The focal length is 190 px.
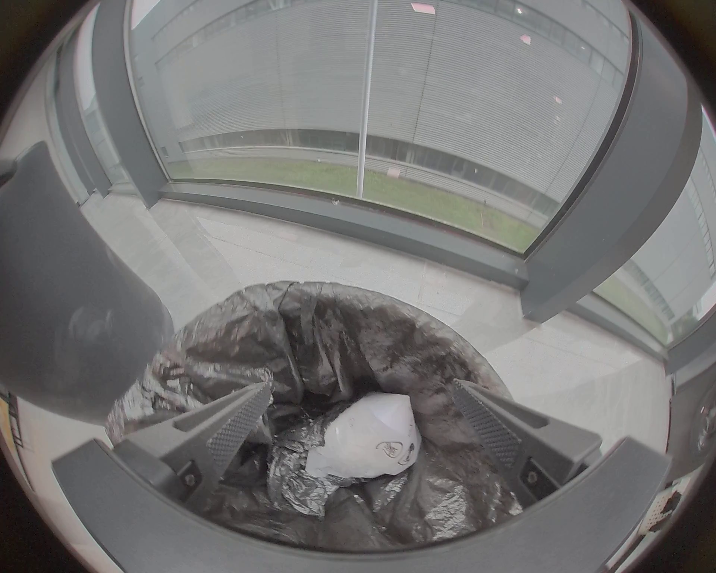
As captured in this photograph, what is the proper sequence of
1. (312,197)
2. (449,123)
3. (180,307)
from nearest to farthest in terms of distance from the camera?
1. (449,123)
2. (180,307)
3. (312,197)

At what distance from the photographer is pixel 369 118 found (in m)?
0.303

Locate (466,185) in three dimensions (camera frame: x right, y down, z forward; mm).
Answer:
(227, -210, 339)

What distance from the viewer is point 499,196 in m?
0.322

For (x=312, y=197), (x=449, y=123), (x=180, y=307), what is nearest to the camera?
(x=449, y=123)

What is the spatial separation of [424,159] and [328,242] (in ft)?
0.905

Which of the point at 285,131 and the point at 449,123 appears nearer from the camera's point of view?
the point at 449,123

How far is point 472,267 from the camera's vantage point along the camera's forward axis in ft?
1.284

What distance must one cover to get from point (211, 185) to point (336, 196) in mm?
492

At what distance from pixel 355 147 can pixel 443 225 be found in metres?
0.265

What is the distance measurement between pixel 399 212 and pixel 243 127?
18.63 inches

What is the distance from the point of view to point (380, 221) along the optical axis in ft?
1.402

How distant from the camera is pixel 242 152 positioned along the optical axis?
17.25 inches

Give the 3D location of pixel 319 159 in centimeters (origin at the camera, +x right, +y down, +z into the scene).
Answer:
(-9.0, -30.6, 40.6)

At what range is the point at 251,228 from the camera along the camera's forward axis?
1.553 feet

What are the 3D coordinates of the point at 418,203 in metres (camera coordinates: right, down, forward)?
(0.142, -0.194, 0.416)

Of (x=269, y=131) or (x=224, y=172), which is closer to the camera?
(x=269, y=131)

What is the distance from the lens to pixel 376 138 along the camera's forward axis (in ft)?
1.087

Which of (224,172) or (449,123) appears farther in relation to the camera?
(224,172)

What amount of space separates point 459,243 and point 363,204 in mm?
246

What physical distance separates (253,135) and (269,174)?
0.390ft

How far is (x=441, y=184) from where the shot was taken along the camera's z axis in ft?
1.182

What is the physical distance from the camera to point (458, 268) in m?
0.406
